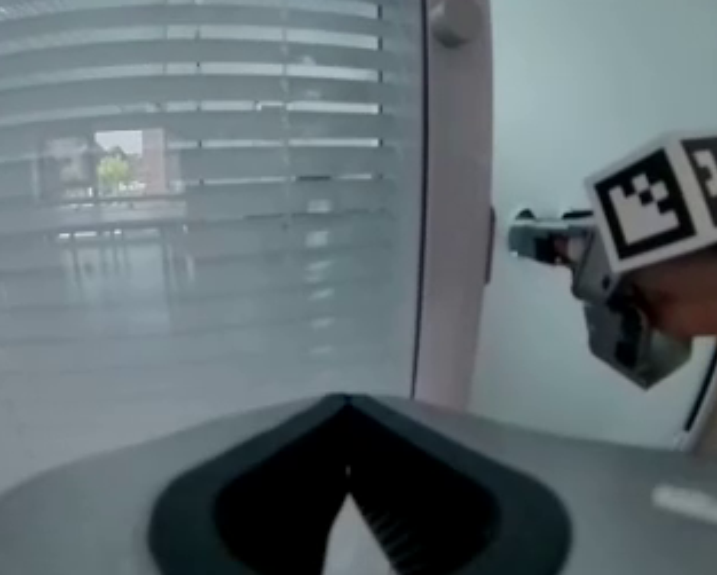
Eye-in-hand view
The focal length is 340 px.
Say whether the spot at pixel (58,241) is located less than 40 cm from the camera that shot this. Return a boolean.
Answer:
True
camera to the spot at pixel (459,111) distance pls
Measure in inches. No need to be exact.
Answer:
About 7 in.
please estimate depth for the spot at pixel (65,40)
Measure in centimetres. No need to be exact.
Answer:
About 11 cm.
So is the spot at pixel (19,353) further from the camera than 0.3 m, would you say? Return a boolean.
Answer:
False
